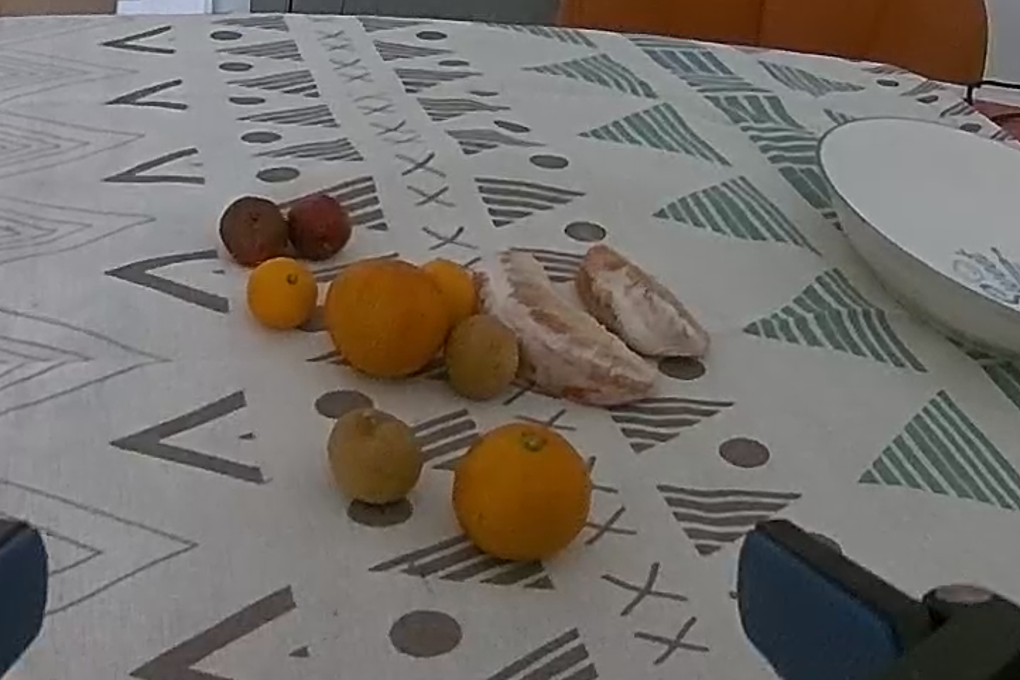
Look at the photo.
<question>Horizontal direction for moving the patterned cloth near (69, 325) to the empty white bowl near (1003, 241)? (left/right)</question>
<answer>right</answer>
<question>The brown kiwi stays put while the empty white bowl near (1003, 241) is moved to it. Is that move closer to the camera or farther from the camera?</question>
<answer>closer</answer>
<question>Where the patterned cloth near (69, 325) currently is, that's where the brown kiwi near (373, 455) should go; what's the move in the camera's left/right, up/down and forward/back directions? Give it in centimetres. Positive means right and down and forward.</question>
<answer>-10.5, -3.4, 5.6</answer>
